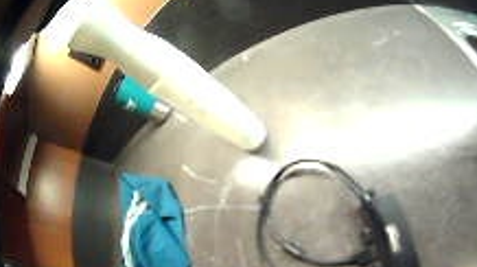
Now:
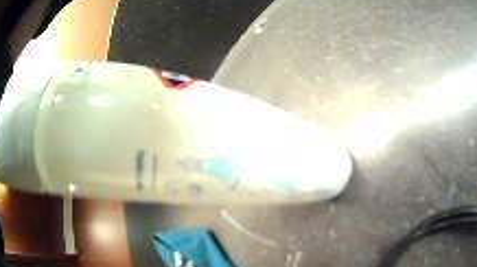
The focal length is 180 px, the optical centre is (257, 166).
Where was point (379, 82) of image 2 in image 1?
[292, 99]
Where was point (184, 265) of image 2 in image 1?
[140, 203]
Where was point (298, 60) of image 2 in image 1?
[259, 81]
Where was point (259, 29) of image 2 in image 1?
[245, 57]
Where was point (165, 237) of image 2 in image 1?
[129, 179]
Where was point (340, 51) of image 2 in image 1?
[281, 82]
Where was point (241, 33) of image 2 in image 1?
[235, 54]
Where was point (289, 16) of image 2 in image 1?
[266, 54]
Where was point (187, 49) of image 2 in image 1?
[196, 51]
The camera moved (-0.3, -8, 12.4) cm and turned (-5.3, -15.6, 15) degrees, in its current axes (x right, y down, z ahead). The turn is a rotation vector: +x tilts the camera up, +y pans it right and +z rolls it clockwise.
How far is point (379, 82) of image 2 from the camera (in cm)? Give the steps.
Same point in image 1: (292, 99)
Lens distortion: too large to triangulate
Depth by eye ≈ 10.2 cm
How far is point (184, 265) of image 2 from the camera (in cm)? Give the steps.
Same point in image 1: (140, 203)
Lens distortion: too large to triangulate
Depth by eye ≈ 27.5 cm
